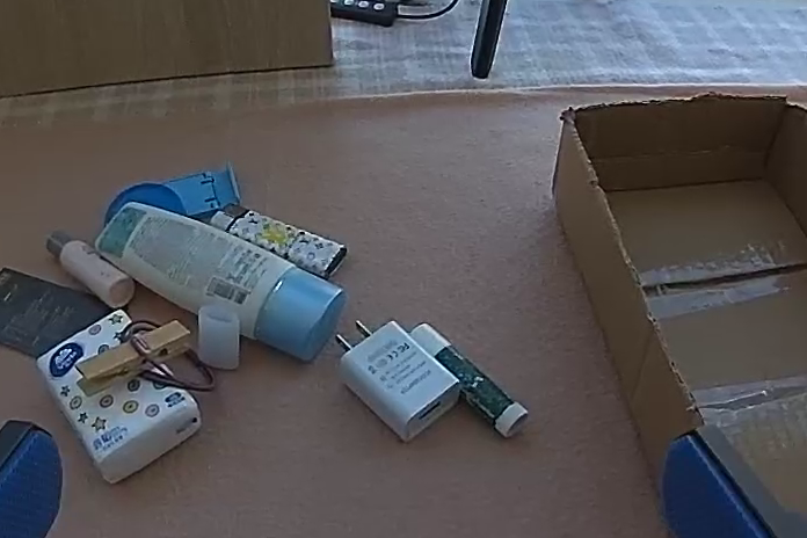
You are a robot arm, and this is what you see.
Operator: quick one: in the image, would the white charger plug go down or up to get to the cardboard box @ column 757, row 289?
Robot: up
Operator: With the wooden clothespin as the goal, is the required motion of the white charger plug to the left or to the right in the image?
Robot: left
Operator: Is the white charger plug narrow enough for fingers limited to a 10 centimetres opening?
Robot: yes
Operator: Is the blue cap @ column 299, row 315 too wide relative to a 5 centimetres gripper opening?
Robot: no
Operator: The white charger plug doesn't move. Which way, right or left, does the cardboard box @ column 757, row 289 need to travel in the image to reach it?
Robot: left
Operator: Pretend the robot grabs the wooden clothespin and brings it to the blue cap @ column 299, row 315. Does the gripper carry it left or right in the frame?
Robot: right
